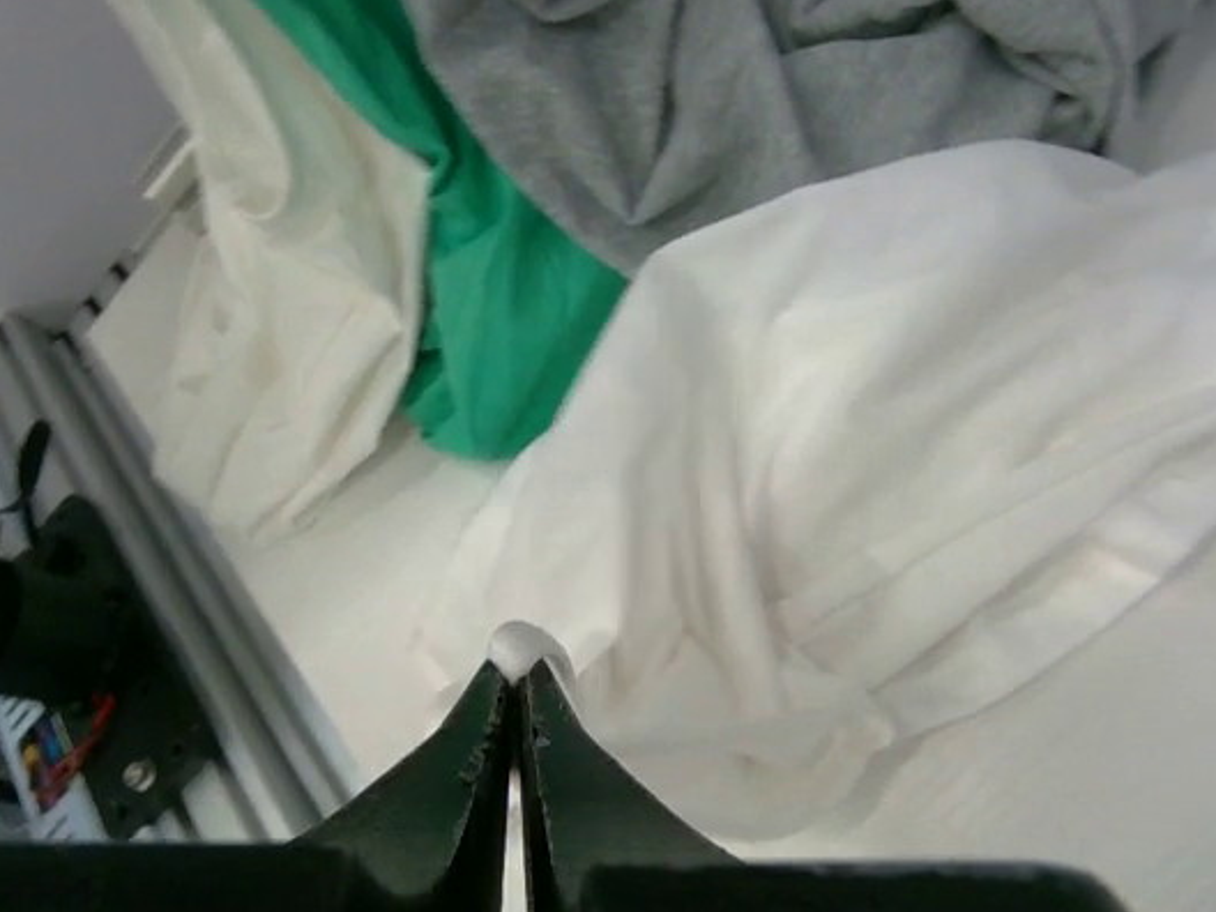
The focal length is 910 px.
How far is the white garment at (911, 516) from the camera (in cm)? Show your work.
Physical span ≈ 16.1 cm
Opposite edges: (727, 222), (1016, 684)
Span in pixels = sqrt((1016 - 727)^2 + (684 - 222)^2) = 545 px
Distance = focal length * physical span / span in pixels = 910 * 16.1 / 545 = 26.9 cm
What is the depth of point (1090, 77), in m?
0.240
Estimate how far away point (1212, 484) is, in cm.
24.7
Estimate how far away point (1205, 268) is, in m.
0.264
